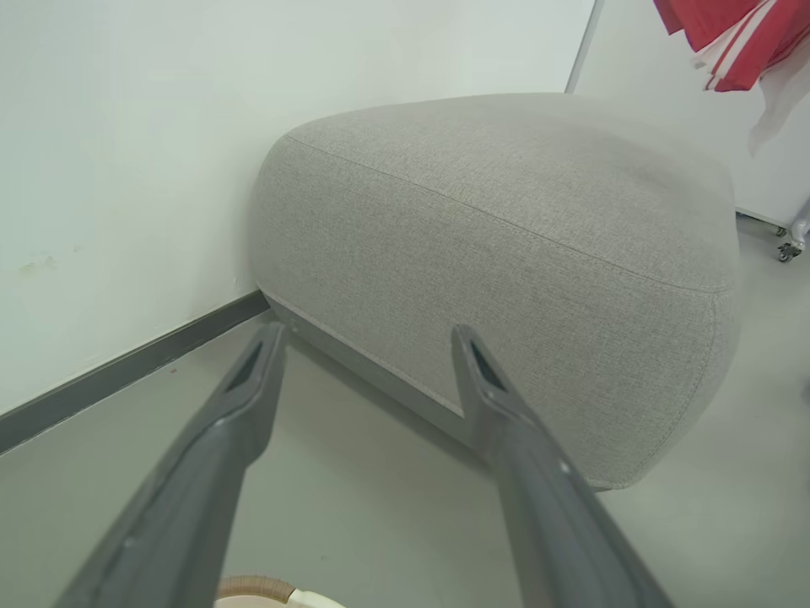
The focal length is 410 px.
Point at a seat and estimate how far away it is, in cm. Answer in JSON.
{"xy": [499, 210], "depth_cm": 37.6}
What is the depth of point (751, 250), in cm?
132.4
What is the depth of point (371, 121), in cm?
50.7
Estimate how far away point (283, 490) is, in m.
0.476
